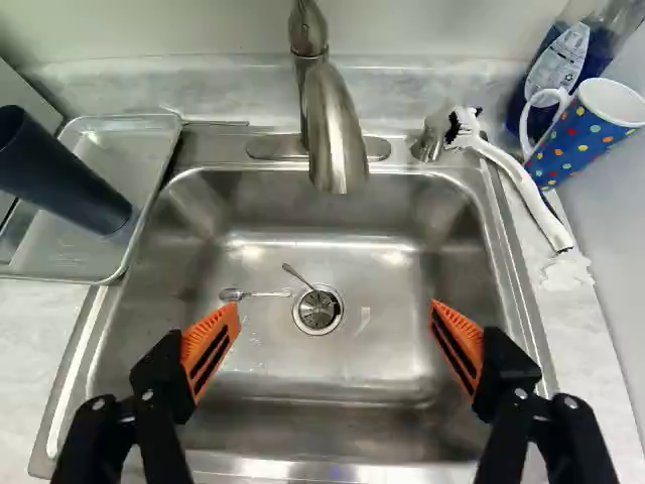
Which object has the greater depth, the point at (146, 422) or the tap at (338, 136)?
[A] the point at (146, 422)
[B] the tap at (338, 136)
[B] the tap at (338, 136)
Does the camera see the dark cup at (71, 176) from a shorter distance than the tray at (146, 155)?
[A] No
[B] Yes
[B] Yes
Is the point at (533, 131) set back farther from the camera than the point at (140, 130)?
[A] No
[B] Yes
[A] No
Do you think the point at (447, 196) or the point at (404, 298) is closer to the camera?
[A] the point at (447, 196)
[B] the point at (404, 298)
[A] the point at (447, 196)
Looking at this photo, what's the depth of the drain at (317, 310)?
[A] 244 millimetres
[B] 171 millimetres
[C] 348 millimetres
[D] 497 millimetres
[D] 497 millimetres
